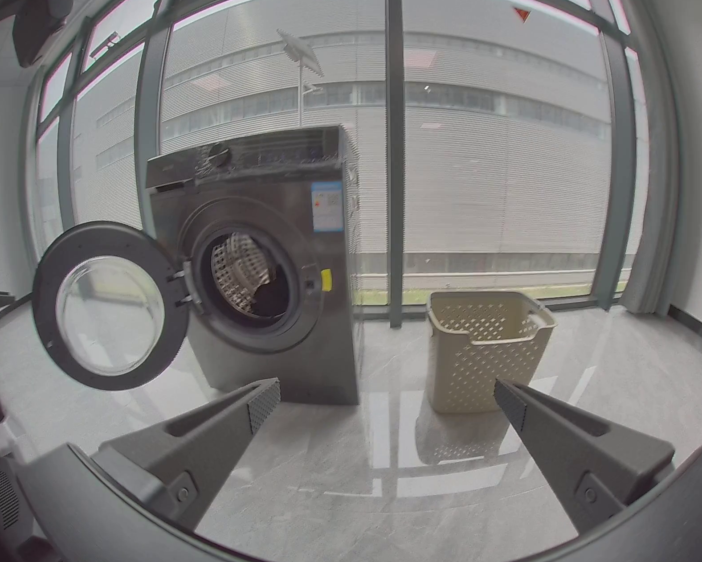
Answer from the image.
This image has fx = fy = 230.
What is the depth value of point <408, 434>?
63.4 cm
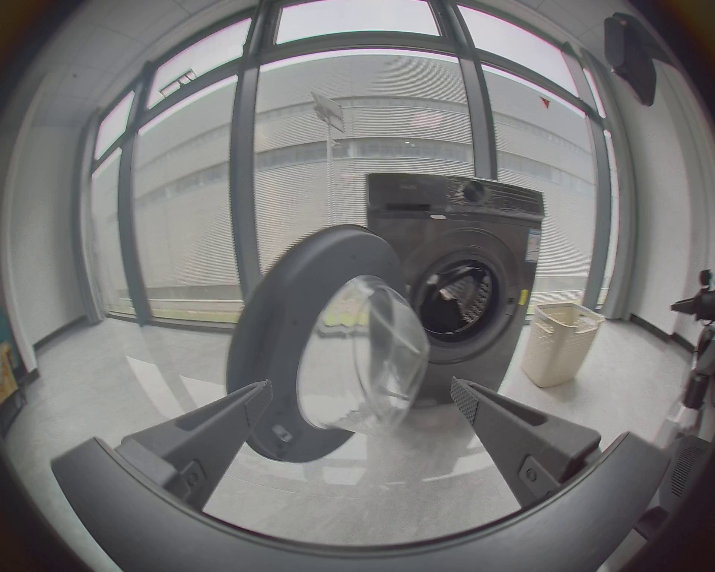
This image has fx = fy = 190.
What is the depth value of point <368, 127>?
96.1 cm
